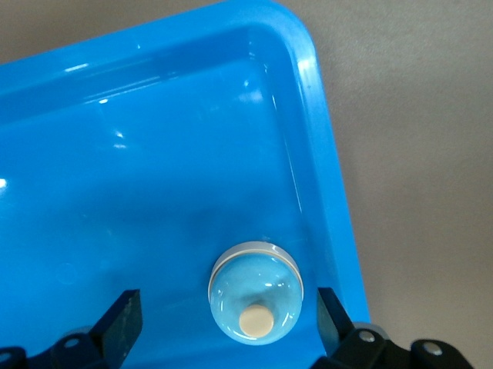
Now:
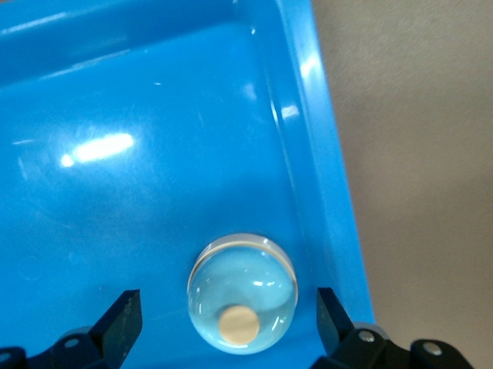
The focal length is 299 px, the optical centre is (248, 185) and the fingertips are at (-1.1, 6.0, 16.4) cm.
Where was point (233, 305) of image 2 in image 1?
[250, 304]
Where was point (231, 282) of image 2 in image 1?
[248, 284]
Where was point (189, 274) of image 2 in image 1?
[208, 276]
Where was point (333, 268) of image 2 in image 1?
[333, 267]
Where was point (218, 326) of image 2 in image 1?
[238, 321]
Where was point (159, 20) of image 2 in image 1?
[187, 58]
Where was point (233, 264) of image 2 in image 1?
[248, 269]
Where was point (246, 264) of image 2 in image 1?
[259, 268]
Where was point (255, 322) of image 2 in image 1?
[269, 318]
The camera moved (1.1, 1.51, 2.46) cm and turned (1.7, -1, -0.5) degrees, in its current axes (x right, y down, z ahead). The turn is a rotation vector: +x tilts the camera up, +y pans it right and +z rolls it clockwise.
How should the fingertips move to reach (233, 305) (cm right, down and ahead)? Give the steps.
Same point in image 1: (250, 304)
Lens distortion: small
With the camera's turn undone = (250, 304) rotated by (-1.7, 1, 0.5) degrees = (254, 314)
Disparity in x = 254 - 233 = 21 px
Pixels from centre = 254 - 248 = 6 px
Depth = (focal length · move right - pixels from centre · move ahead) / disparity = (299 · 1.1 - 6 · 2.46) / 21 = (328.9 - 14.76) / 21 = 314.14 / 21 = 15.0 cm
Right of the camera = (x - centre x) · depth / focal length = (233 - 248) · 15.0 / 299 = -0.8 cm
Down from the camera = (y - centre y) · depth / focal length = (305 - 185) · 15.0 / 299 = 6.0 cm
Offset = (right, down, depth) - fingertips = (-0.8, 6.0, 15.0) - (-1.1, 6.0, 16.4) = (0.3, 0.0, -1.4) cm
Would the fingertips close on that exact spot? yes
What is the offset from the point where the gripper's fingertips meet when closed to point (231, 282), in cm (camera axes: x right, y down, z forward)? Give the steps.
Same point in image 1: (248, 284)
Lens distortion: small
With the camera's turn undone = (248, 284) rotated by (-1.7, 1, 0.5) degrees = (252, 294)
Disparity in x = 252 - 231 = 21 px
Pixels from centre = 252 - 248 = 4 px
Depth = (focal length · move right - pixels from centre · move ahead) / disparity = (299 · 1.1 - 4 · 2.46) / 21 = (328.9 - 9.84) / 21 = 319.06 / 21 = 15.2 cm
Right of the camera = (x - centre x) · depth / focal length = (231 - 248) · 15.2 / 299 = -0.9 cm
Down from the camera = (y - centre y) · depth / focal length = (282 - 185) · 15.2 / 299 = 4.9 cm
Offset = (right, down, depth) - fingertips = (-0.9, 4.9, 15.2) - (-1.1, 6.0, 16.4) = (0.2, -1.1, -1.2) cm
Would the fingertips close on that exact spot? maybe
